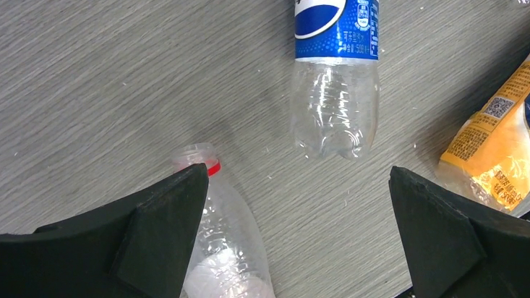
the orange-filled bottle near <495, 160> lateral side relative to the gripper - Right.
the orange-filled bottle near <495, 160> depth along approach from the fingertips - 4.3 cm.
